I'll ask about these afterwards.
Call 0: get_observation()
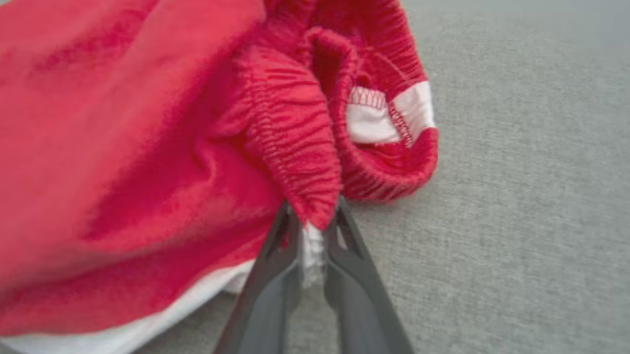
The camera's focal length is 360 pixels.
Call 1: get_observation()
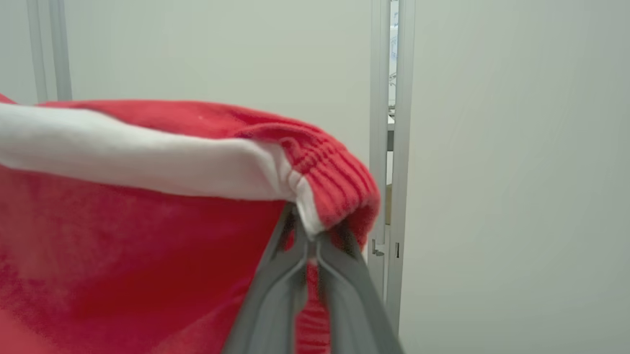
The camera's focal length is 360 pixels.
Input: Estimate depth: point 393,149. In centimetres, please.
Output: 77.7
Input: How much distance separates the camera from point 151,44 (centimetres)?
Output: 90.1
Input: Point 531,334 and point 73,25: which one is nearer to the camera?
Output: point 531,334
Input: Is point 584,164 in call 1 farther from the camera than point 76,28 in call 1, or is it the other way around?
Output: point 76,28 in call 1
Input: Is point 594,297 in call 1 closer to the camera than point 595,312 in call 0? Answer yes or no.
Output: No.
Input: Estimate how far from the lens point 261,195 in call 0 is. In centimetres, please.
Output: 10.5
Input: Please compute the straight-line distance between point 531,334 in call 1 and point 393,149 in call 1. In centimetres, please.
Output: 45.5
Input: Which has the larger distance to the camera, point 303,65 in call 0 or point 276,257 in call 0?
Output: point 303,65 in call 0
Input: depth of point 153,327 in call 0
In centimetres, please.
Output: 10.1
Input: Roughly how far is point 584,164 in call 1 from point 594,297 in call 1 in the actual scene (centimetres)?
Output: 24.7
